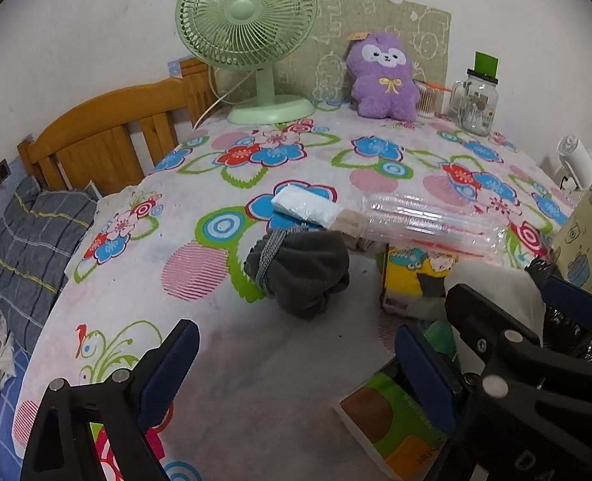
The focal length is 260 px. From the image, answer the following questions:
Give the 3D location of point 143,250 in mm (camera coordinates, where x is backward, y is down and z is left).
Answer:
(-208, 8, 140)

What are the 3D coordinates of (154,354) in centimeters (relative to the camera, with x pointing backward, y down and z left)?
(-7.8, 4.1, 5.2)

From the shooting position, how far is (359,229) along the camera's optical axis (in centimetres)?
16.5

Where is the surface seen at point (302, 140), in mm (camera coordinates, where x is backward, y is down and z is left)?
(-360, -147, -10)

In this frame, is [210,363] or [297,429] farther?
[210,363]

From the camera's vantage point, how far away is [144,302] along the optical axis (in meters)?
0.17

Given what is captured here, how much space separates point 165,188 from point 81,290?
159 millimetres

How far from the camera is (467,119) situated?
1.365 ft

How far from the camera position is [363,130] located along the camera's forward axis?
39.2cm

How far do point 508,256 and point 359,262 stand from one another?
152 mm

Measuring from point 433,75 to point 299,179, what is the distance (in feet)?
1.68

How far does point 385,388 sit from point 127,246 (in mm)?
241

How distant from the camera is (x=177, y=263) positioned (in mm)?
194

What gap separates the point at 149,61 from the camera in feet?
1.54

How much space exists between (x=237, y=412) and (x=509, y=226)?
30.1 cm

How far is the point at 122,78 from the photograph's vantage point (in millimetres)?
487

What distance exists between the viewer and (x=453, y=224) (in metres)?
0.15

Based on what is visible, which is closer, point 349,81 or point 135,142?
point 349,81

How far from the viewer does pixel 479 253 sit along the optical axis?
0.468 ft

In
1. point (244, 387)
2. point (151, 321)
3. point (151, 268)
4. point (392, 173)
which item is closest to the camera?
point (244, 387)

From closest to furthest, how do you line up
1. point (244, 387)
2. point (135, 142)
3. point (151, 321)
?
point (244, 387) < point (151, 321) < point (135, 142)

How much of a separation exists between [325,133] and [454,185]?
21.0cm
